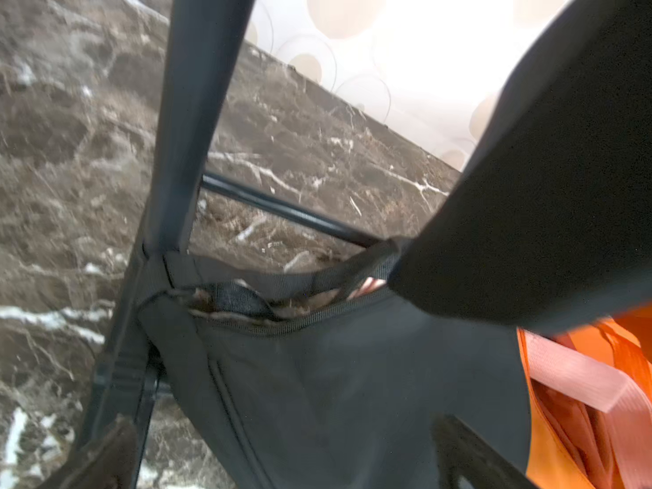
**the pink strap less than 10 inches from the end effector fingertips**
Nope.

